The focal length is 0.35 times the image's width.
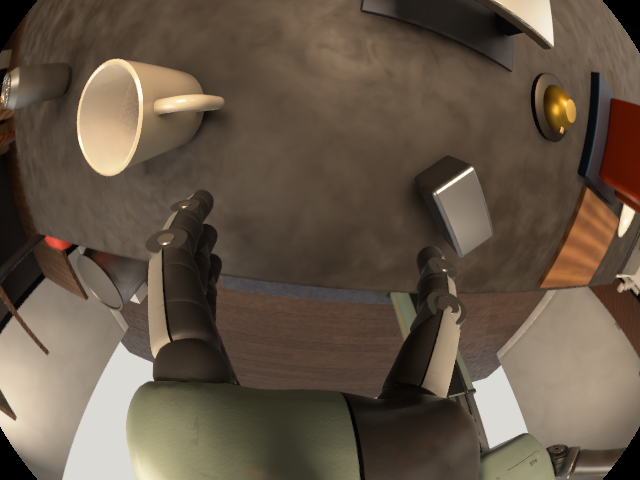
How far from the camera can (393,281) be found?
281 millimetres

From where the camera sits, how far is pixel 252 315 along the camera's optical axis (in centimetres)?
169.9

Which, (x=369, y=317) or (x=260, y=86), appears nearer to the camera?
(x=260, y=86)

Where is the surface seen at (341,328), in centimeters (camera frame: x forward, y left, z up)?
(176.1, -18.0, -73.9)

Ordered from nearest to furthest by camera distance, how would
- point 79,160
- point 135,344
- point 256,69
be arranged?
point 256,69
point 79,160
point 135,344

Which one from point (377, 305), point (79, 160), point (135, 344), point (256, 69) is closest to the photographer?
point (256, 69)

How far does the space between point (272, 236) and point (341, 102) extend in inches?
6.25

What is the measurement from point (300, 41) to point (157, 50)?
160 millimetres

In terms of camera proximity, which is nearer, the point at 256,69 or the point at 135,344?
the point at 256,69

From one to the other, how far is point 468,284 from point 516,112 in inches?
9.98

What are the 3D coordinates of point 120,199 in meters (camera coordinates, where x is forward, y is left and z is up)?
(0.220, 0.278, 0.056)

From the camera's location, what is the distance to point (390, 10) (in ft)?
0.388

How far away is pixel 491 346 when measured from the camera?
7.048ft

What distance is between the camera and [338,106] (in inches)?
6.98

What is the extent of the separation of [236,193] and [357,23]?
0.692ft

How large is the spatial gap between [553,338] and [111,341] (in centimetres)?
536.6

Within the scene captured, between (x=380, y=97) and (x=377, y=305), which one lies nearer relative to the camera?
(x=380, y=97)

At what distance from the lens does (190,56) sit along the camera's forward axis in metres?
0.142

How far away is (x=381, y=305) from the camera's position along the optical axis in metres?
1.614

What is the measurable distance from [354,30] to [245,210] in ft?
0.705

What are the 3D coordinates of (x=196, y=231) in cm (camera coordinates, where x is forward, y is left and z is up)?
(8.7, 5.4, 0.4)

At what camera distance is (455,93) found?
16.0cm

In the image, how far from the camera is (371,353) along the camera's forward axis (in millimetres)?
1991
